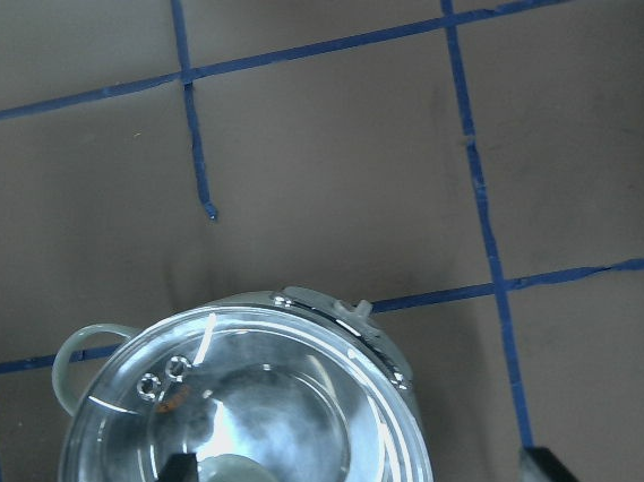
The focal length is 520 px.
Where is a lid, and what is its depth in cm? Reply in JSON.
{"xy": [266, 387], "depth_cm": 42.7}
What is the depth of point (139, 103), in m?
0.49
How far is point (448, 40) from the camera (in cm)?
46.2
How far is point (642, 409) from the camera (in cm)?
43.6
